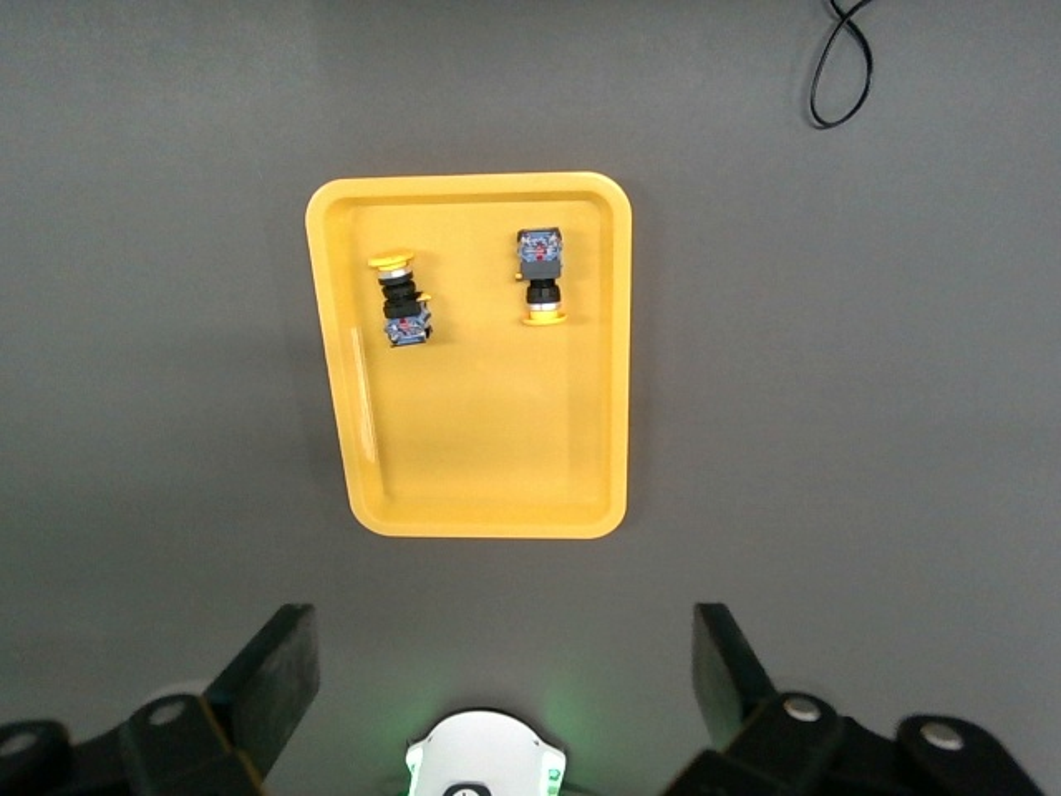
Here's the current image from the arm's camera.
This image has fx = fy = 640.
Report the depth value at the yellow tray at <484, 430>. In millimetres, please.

That's 614 mm.

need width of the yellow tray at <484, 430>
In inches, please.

That'd be about 10.4 in.

